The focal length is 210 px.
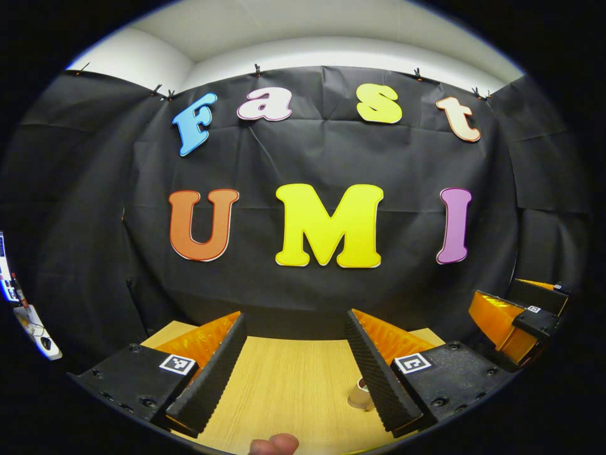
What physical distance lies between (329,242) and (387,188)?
0.158 m

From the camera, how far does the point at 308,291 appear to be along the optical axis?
334 millimetres

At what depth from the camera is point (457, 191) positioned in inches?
13.21

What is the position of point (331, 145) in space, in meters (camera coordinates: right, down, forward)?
(0.053, -0.170, 0.338)

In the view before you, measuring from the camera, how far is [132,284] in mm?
307

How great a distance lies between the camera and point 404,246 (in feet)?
1.102

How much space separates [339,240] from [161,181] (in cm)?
37.0

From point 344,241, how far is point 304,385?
0.996ft

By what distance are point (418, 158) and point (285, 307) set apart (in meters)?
0.415

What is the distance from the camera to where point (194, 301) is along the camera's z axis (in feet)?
1.055

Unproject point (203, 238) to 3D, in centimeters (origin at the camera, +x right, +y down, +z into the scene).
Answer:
(-17.7, 2.1, 32.8)

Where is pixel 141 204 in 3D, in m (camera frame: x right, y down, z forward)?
(-0.332, -0.057, 0.317)

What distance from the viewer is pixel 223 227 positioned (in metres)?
0.327

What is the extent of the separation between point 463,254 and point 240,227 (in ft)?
1.536

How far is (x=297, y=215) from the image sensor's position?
0.333 metres

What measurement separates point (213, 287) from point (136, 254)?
203mm

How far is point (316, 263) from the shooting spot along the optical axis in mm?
337

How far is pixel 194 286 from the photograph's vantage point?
322 millimetres
